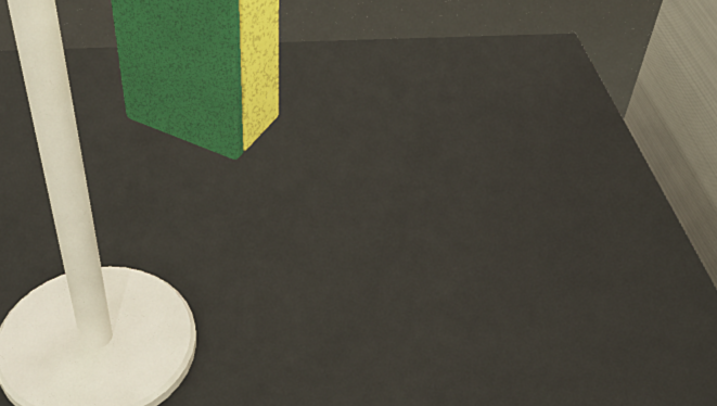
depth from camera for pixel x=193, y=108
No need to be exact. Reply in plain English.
The camera is separated from pixel x=193, y=108 by 41cm.
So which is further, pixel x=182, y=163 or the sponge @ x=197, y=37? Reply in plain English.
Given pixel x=182, y=163 and the sponge @ x=197, y=37, the farther one from the lens is pixel x=182, y=163.
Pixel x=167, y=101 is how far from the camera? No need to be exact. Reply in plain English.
In camera coordinates, pixel x=167, y=101 has a depth of 42cm.
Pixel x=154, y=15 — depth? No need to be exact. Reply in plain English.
The distance from the camera to pixel x=154, y=15 is 39cm.
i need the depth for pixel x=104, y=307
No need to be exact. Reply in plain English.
Pixel x=104, y=307 lies at roughly 63cm from the camera.
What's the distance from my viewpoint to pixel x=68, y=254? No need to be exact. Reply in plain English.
Pixel x=68, y=254 has a depth from the camera of 59cm.
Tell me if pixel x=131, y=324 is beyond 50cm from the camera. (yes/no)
yes
